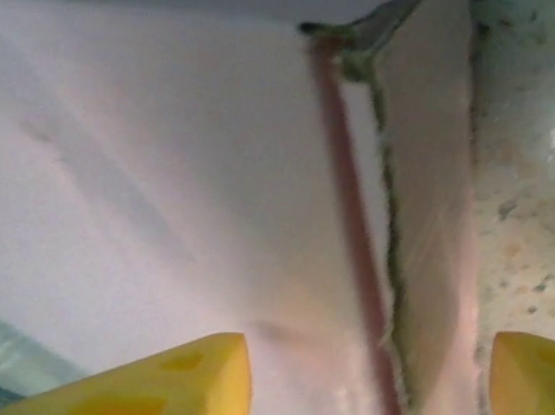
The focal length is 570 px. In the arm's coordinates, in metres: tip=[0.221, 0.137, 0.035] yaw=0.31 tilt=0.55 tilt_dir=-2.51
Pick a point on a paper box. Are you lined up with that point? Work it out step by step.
Paper box: pixel (166, 144)
Where the gripper would land: (369, 361)
Error right in the picture ≈ -0.028 m
Error up in the picture ≈ 0.038 m
Picture right, in the arm's axes = (cos(yaw), sin(yaw)) = (cos(0.31), sin(0.31)) = (0.952, 0.305)
Picture up, in the arm's axes = (-sin(yaw), cos(yaw)) = (-0.305, 0.952)
Move = error right * picture right + error up * picture up = -0.028 * (0.952, 0.305) + 0.038 * (-0.305, 0.952) = (-0.038, 0.028) m
Target = tip + move = (0.221, 0.137) + (-0.038, 0.028) = (0.183, 0.165) m
Distance to move = sqrt((-0.038)^2 + 0.028^2) = 0.047 m
Lined up (within 0.02 m)? 0.047 >= 0.02, so no
